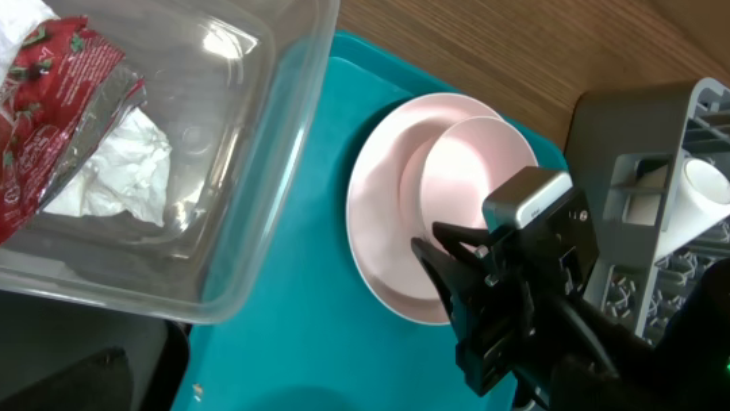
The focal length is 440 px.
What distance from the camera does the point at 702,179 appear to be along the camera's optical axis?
1.219 feet

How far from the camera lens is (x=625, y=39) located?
0.481m

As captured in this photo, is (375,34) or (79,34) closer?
(79,34)

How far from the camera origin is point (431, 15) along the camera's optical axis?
37.1 cm

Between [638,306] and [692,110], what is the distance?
16.5 centimetres

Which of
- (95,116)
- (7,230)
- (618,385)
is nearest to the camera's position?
(618,385)

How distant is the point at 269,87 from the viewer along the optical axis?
0.296m

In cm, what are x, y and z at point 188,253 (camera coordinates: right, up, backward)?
(-12.0, -3.2, -29.0)

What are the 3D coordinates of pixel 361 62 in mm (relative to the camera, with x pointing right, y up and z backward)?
(-3, 109, -337)

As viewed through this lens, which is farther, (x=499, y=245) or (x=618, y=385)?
(x=499, y=245)

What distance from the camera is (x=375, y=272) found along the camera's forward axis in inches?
13.77

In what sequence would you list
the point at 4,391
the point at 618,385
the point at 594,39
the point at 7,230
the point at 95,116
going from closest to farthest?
the point at 618,385, the point at 7,230, the point at 95,116, the point at 4,391, the point at 594,39

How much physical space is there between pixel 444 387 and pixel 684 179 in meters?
0.265

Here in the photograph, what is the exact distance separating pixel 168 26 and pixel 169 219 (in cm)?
12.4

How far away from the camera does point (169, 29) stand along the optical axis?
27.7 cm

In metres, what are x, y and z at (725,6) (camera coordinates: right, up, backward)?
(0.376, 0.209, -0.479)

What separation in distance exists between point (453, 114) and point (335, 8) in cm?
17.6

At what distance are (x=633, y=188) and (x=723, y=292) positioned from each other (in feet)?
0.781

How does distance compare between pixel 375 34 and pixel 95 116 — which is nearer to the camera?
pixel 95 116

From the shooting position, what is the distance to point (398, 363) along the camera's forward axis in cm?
37.2

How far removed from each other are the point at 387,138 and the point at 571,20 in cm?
24.5

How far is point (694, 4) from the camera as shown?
48.9cm

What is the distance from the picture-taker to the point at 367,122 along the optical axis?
1.137ft
